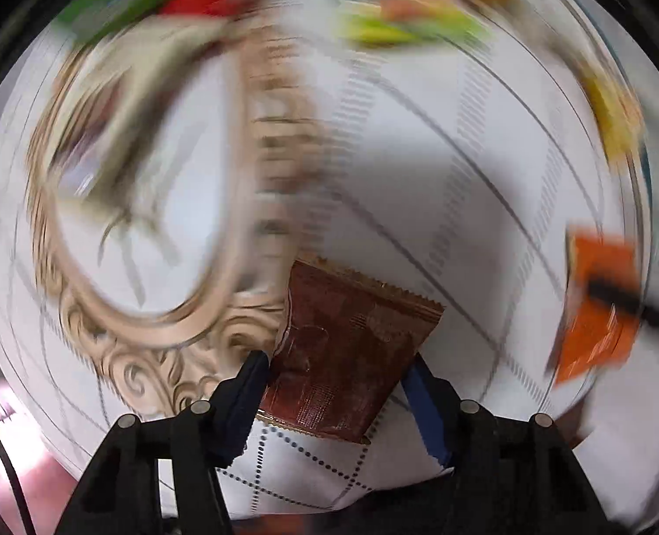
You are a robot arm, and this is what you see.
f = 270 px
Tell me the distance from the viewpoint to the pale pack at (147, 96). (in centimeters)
9.1 cm
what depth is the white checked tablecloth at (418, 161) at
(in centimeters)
10.0 cm
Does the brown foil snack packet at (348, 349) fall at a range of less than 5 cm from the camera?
nope
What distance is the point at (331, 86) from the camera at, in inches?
3.7 in
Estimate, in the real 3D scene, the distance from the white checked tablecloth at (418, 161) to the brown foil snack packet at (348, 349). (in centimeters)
8.3 cm
